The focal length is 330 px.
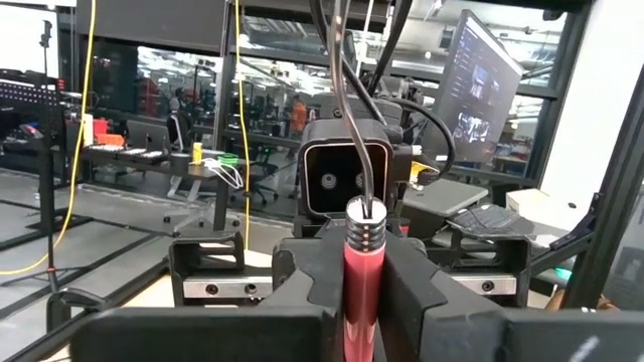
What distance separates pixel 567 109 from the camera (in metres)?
3.04

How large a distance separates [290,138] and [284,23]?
4.052 ft

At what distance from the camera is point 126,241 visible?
2.56 meters

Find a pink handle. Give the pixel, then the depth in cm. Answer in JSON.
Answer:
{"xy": [359, 292], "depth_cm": 8.2}

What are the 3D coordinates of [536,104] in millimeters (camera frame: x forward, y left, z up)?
(3261, -2140, 807)

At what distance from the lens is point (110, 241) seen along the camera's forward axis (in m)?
2.50

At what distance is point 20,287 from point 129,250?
25.83 inches

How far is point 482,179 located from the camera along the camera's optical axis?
3.44m

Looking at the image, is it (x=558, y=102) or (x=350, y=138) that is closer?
(x=350, y=138)

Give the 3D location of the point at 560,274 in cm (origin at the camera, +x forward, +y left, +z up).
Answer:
(72.0, -52.7, -20.1)

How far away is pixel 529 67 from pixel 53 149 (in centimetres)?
410.9

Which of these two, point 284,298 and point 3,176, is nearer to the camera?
point 284,298

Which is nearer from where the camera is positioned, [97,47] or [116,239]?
[116,239]

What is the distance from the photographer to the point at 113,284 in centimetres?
199.4

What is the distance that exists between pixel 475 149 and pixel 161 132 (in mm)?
1903

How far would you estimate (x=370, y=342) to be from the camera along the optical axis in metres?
0.09

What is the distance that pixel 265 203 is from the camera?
12.547ft

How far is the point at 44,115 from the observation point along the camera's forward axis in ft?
6.03
